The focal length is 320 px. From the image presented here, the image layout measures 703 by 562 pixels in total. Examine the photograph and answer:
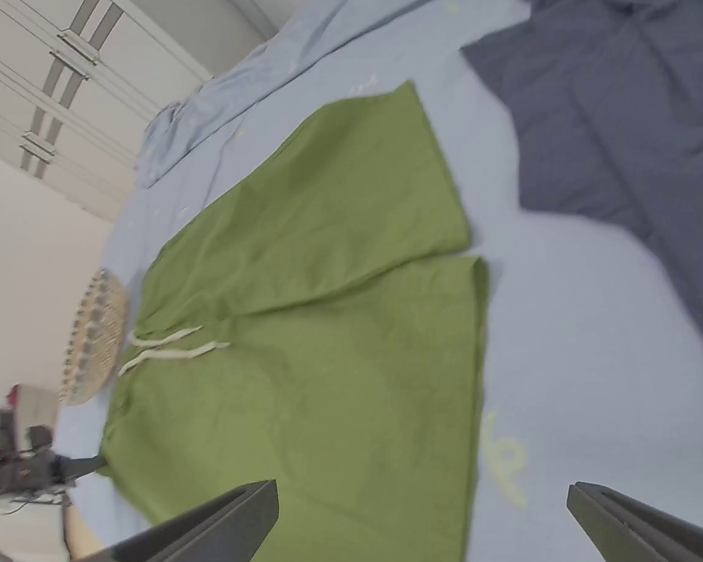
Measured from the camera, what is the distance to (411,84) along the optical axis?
0.34 metres

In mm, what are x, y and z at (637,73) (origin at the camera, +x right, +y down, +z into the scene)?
(222, -188, 179)

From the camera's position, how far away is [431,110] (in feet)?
1.00

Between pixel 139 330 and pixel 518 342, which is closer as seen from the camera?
pixel 518 342

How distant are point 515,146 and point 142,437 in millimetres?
483

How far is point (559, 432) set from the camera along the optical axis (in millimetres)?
125

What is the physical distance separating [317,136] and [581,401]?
1.148 feet

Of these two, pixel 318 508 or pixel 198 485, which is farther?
pixel 198 485

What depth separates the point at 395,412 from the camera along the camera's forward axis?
0.581 feet

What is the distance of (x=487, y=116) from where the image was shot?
25.8 cm

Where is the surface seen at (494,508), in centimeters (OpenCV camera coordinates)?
(7.0, 11.5, 12.7)

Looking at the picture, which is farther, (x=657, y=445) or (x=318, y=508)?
(x=318, y=508)

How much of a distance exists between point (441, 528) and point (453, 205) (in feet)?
0.68

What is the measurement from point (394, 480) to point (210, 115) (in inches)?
35.37

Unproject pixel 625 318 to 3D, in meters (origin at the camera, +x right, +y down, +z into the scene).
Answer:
(0.142, 0.015, 0.129)

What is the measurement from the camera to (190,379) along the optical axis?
12.51 inches

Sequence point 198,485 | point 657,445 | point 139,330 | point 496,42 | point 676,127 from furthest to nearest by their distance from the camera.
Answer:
point 139,330 → point 496,42 → point 198,485 → point 676,127 → point 657,445

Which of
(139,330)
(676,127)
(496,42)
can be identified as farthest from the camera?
(139,330)

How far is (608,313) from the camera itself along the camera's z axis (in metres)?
0.14

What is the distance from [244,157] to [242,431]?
441mm

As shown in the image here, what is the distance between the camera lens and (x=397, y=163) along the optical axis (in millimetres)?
282

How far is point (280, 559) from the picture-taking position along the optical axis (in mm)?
170

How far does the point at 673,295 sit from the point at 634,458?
90 millimetres
